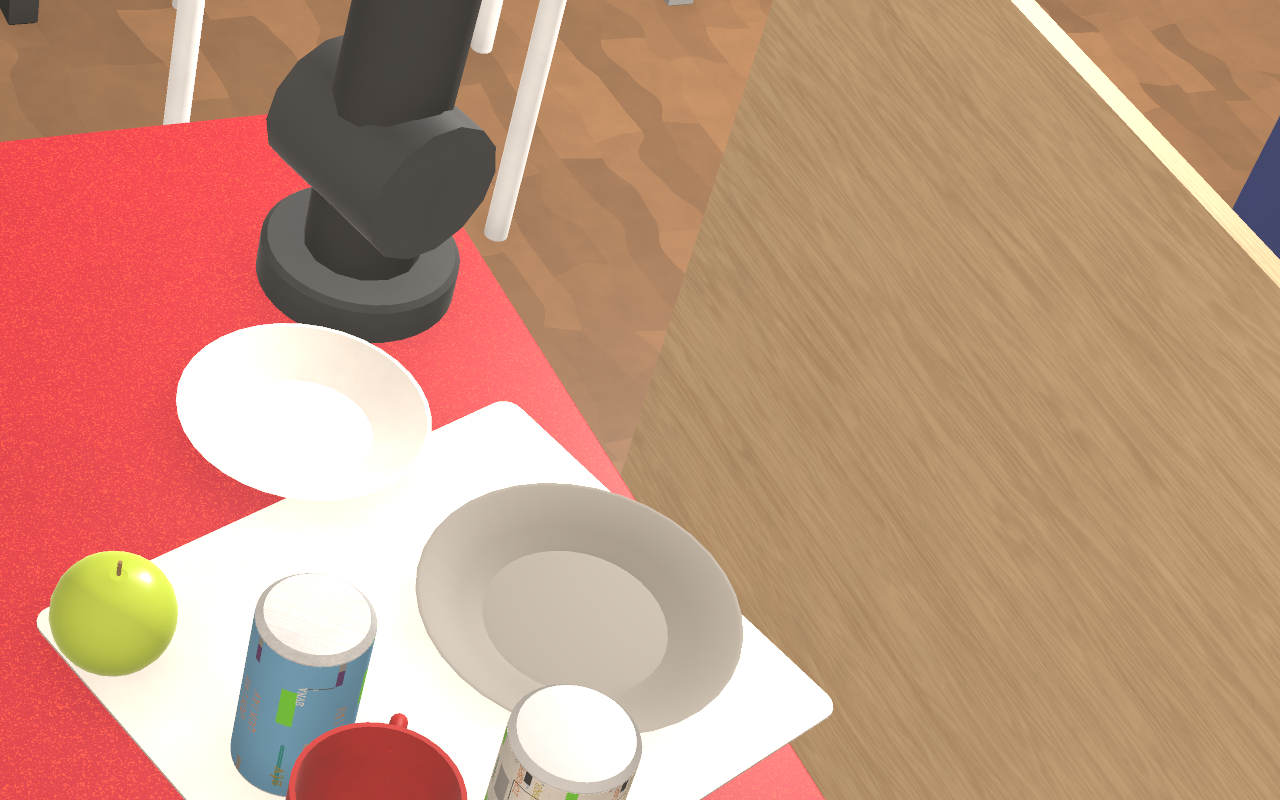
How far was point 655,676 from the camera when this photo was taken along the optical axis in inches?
56.58

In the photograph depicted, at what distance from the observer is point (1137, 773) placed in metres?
1.697

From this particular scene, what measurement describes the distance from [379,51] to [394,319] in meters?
0.200

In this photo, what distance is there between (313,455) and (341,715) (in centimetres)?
27.5

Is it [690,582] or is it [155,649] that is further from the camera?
[690,582]

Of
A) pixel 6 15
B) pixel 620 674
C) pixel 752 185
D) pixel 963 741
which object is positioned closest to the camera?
pixel 620 674

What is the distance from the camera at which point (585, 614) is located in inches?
57.61

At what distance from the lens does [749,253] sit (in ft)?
6.721

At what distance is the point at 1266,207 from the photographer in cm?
270.1

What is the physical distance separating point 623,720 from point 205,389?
1.348 ft

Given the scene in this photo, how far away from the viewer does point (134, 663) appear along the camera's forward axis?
1.319 m

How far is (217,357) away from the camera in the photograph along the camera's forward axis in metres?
1.534

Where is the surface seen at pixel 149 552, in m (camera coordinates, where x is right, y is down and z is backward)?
(-0.299, 0.093, -1.425)

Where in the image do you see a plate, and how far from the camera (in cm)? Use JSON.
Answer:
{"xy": [579, 601], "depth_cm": 147.0}

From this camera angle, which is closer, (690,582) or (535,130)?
(690,582)

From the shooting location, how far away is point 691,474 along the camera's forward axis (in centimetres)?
220.0

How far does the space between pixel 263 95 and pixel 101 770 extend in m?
1.649

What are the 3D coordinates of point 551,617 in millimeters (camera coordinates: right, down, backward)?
(-55, 135, -1455)
